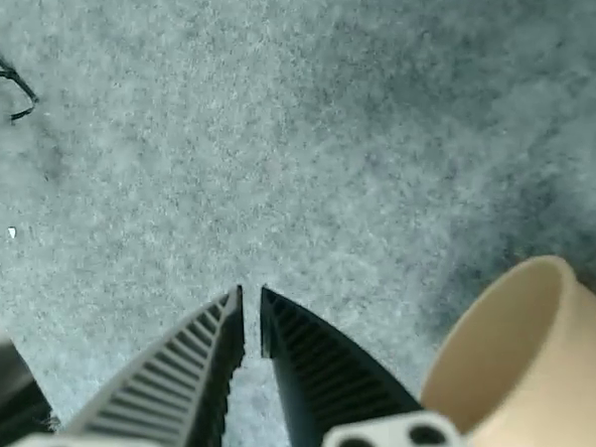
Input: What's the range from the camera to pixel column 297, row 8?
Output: Approximately 18.9 cm
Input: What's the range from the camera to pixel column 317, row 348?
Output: Approximately 10.3 cm
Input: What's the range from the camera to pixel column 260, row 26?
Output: Approximately 19.8 cm
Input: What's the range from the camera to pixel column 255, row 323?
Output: Approximately 23.8 cm
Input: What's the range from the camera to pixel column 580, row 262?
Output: Approximately 16.0 cm
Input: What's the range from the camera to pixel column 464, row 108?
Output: Approximately 16.7 cm
